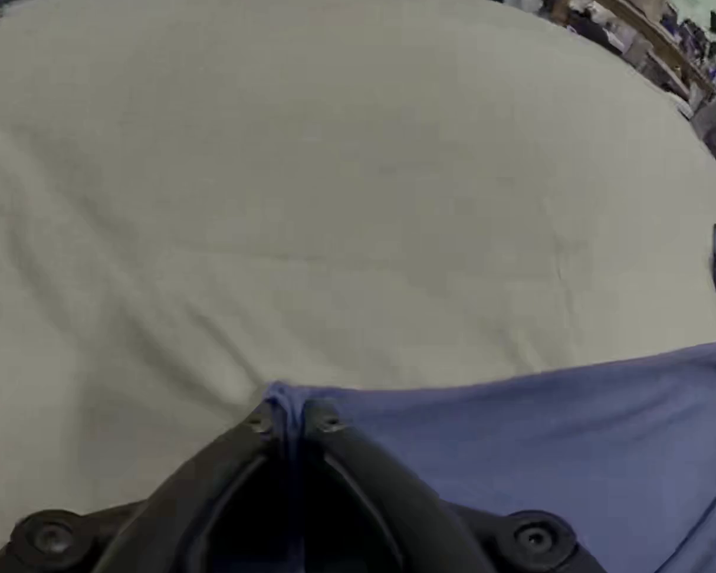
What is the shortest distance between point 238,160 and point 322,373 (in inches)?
4.59

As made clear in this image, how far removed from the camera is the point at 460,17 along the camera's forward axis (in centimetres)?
37.9

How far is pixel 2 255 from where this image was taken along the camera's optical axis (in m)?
0.10

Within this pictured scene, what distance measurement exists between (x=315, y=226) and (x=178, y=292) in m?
0.07

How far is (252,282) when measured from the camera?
0.14 metres

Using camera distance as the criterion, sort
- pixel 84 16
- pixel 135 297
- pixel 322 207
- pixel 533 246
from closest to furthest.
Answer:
1. pixel 135 297
2. pixel 322 207
3. pixel 533 246
4. pixel 84 16

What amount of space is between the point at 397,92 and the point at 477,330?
179 millimetres

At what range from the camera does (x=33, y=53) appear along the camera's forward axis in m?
0.17

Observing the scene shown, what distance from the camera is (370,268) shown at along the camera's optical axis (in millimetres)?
151

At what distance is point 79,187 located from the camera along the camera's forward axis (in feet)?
0.43

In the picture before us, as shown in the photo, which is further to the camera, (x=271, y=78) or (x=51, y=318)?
(x=271, y=78)

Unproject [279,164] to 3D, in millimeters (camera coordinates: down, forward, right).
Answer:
(-64, 166, -40)

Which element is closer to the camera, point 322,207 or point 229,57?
point 322,207

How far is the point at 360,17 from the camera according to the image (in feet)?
0.96

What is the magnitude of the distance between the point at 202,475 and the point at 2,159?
0.24 meters

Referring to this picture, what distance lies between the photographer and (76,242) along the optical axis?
0.12 m

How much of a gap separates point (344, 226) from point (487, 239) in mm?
80

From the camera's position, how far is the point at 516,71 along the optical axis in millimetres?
311

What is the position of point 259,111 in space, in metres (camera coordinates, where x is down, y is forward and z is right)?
(-0.109, 0.182, -0.058)

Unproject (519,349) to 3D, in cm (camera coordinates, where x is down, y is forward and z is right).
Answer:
(3.1, 15.3, 7.9)

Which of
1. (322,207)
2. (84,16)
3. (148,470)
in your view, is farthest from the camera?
(84,16)

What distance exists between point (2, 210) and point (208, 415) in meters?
0.17

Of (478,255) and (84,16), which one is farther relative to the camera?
(84,16)
